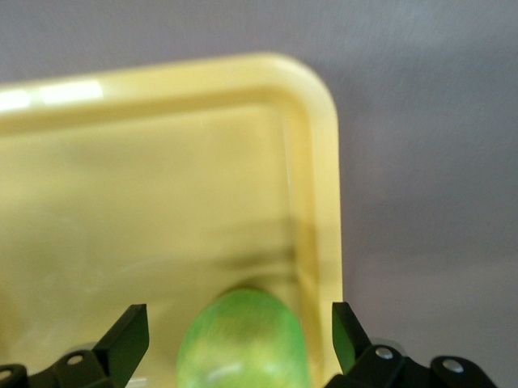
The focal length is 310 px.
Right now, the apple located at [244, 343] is 0.7 in from the gripper tips.
